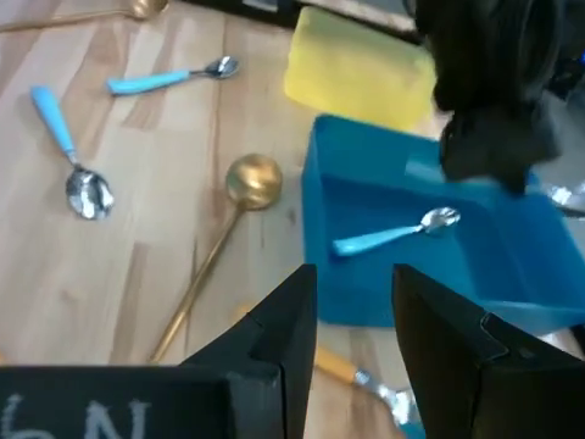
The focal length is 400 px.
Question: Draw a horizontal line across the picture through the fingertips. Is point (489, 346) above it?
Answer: No.

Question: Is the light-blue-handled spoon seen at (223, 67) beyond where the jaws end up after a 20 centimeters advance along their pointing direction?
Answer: Yes.

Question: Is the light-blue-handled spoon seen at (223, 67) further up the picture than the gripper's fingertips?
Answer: Yes.

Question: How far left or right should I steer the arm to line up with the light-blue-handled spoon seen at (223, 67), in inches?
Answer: 5.1 inches left.

